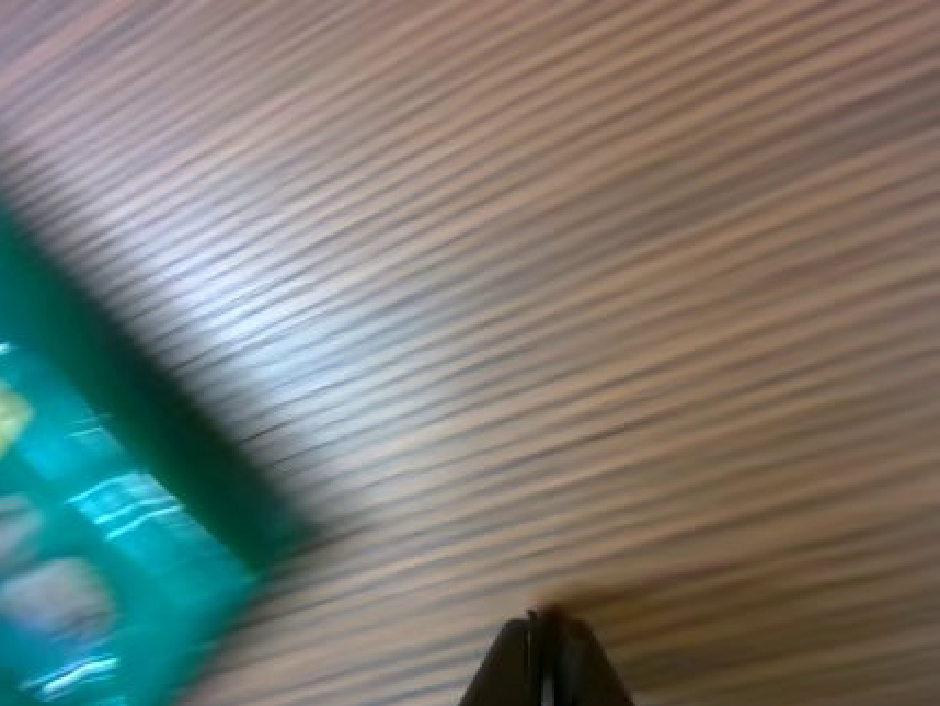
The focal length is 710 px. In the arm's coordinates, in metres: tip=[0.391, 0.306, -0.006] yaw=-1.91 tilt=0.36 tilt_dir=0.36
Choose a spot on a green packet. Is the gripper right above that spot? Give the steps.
Green packet: pixel (75, 533)
Where the gripper would land: (554, 636)
Error right in the image ≈ -0.073 m
Error up in the image ≈ 0.011 m
Image right, in the arm's axes = (cos(yaw), sin(yaw)) = (cos(-1.91), sin(-1.91)) = (-0.333, -0.943)
Image up, in the arm's axes = (-sin(yaw), cos(yaw)) = (0.943, -0.333)
Move = error right * image right + error up * image up = -0.073 * (-0.333, -0.943) + 0.011 * (0.943, -0.333) = (0.035, 0.065) m
New position = tip + move = (0.391, 0.306) + (0.035, 0.065) = (0.426, 0.371) m
Distance to move = sqrt(0.035^2 + 0.065^2) = 0.074 m
Lined up (within 0.02 m)? 0.074 >= 0.02, so no
